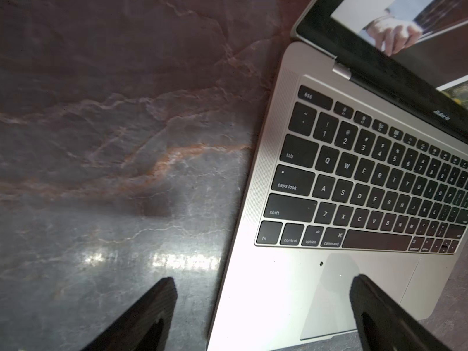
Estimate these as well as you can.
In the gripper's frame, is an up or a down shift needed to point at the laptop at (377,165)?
Up.
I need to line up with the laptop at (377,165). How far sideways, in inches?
Right 3.6 inches.
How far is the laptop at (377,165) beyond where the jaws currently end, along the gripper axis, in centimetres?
Approx. 8.3 centimetres.
